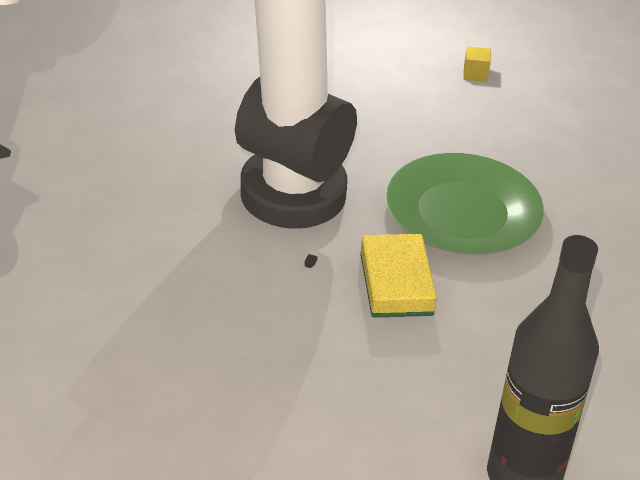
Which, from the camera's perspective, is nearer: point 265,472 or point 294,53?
point 265,472

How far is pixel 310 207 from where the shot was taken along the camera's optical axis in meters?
1.502

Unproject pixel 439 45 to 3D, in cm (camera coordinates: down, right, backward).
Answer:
(-28.7, 17.6, -185.2)

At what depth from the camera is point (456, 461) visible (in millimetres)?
1263

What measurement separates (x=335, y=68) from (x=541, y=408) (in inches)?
30.89

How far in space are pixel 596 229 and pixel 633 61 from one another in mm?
404

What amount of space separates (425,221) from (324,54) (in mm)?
261

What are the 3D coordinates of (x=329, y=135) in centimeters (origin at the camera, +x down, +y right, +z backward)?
(-12.1, 1.1, -145.7)

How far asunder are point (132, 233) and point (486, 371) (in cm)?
45.4

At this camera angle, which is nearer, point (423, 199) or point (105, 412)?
point (105, 412)

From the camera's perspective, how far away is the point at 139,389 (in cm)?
131.5

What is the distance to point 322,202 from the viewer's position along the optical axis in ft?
4.949

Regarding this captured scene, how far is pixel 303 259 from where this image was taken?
4.859 ft

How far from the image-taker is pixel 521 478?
120.7 centimetres

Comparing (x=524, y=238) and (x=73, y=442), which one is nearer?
(x=73, y=442)

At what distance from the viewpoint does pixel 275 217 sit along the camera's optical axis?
1.510 meters

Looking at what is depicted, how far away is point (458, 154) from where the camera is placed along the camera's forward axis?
162.1 cm

